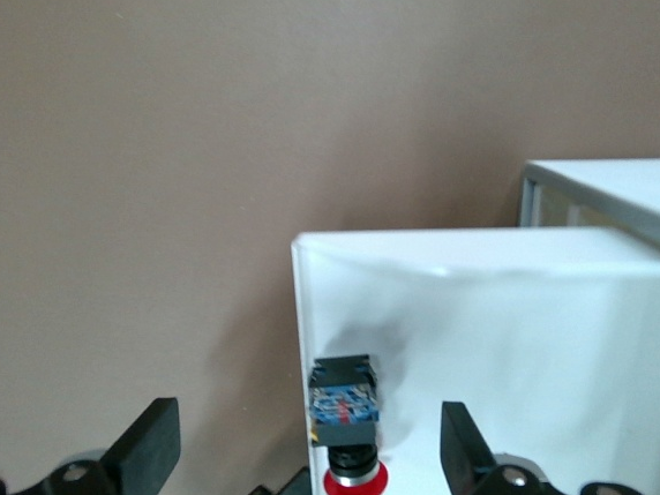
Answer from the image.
Distance from camera to the point at (339,230): does it exceed 300 mm? Write 1 for yes and 0 for no. Answer: 1
Need depth of the button located at (346,424) from the camera. No need to be exact. Answer: 220 mm
Range to the point at (376,397)? No need to be exact. Answer: 224 mm
please estimate depth for the point at (569,112)
No need to be exact. Answer: 337 mm
Check whether the distance from the camera to the point at (501,169) exceeds 200 mm. Write 1 for yes and 0 for no. Answer: 1
Judge whether the point at (615,174) lies more than 460 mm away from the camera. Write 1 for yes and 0 for no. Answer: 0
How far is it from the point at (615,174) over to the button located at (346,424)? No need to be exact. Answer: 225 mm
does the camera sit more than 710 mm from the point at (37,107)
Write 1 for yes and 0 for no. Answer: 0
